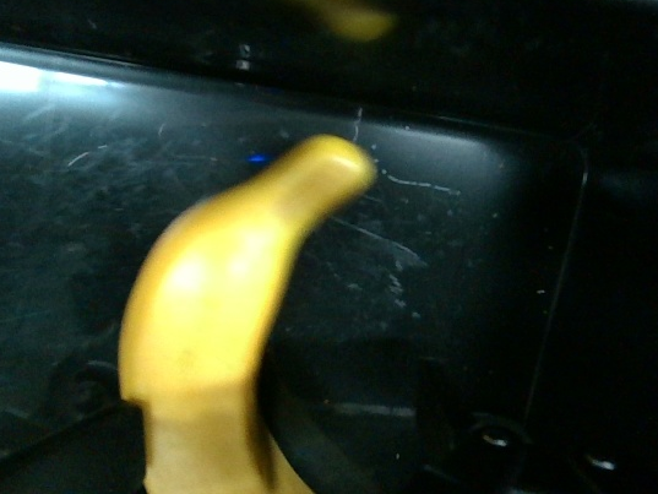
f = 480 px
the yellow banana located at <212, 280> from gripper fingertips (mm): 59
